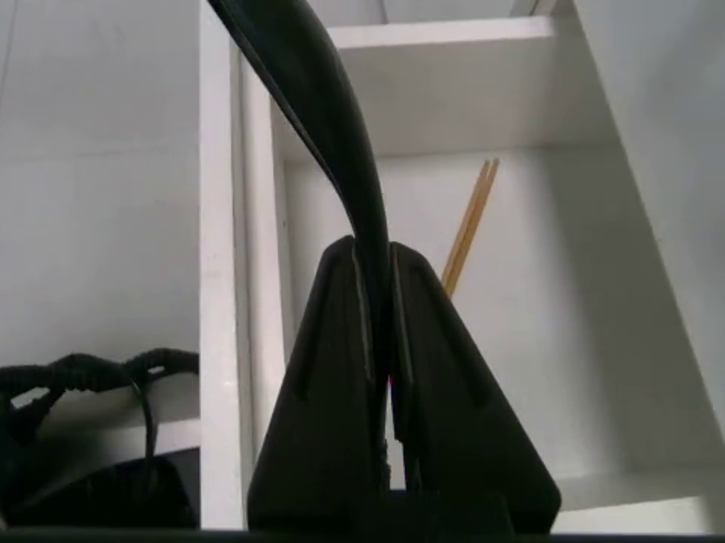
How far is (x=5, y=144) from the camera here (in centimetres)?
84.8

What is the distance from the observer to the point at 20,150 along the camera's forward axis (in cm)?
84.5

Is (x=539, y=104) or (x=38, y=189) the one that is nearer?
(x=539, y=104)

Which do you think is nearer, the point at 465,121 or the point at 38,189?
the point at 465,121

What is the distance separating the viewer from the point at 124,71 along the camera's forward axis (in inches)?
35.52

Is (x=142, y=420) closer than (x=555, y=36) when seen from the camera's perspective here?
No

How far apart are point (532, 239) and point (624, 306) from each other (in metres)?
0.093

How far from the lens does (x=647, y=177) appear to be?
0.238 meters

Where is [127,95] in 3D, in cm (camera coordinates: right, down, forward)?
(-43.6, -32.7, 88.2)

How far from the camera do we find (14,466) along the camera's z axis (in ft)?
1.483

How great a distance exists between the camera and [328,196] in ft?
1.404

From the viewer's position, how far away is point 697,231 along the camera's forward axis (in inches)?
8.18

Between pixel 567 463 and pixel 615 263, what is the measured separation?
0.175 m

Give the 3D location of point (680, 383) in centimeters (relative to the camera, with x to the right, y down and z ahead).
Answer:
(25.0, 8.9, 39.8)

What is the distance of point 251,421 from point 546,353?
0.861 ft

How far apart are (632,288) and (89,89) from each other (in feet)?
3.095

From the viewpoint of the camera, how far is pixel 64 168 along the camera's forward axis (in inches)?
32.77

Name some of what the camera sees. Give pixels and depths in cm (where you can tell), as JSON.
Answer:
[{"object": "drawer", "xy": [641, 302], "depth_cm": 42.2}, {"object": "spoon", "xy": [307, 104]}]
